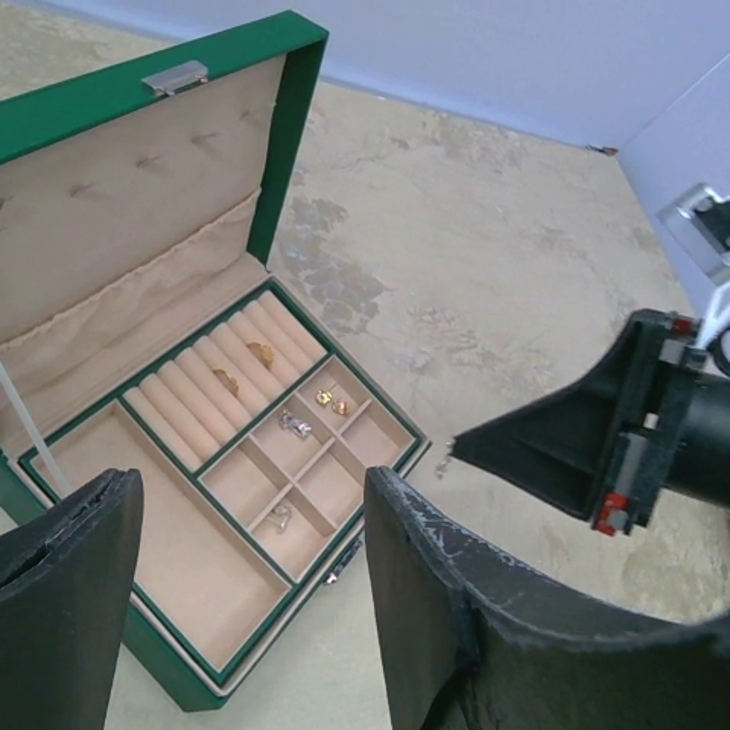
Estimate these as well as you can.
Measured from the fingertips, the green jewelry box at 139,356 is 26 centimeters away.
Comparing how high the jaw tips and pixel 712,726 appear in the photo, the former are higher.
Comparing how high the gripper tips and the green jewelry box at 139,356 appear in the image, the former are lower.
